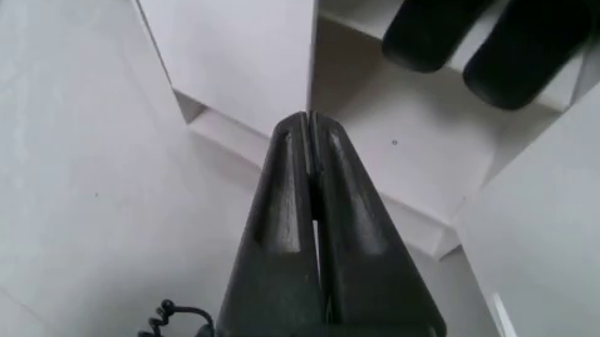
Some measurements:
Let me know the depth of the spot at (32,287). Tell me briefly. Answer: Roughly 807 millimetres.
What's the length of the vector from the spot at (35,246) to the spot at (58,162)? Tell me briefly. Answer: About 190 millimetres, straight-line.
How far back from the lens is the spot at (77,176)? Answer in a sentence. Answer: Its depth is about 888 millimetres.
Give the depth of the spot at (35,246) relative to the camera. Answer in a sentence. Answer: The depth is 838 millimetres.
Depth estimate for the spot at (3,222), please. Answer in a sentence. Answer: Its depth is about 862 millimetres.
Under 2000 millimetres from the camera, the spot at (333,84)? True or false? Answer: True.
